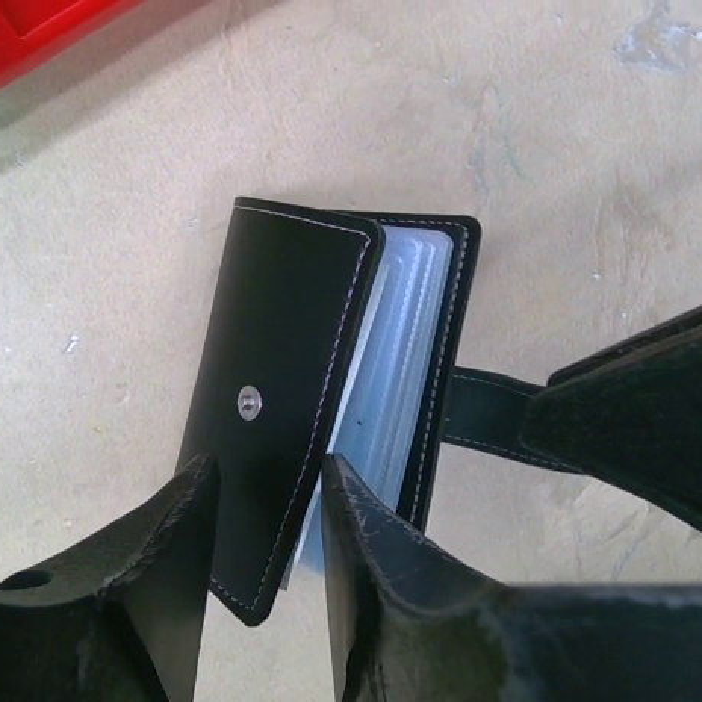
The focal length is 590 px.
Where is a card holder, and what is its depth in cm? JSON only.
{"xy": [298, 268], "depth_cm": 15.1}
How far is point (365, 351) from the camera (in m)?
0.152
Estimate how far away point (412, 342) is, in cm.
15.1
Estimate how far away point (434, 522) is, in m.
0.226
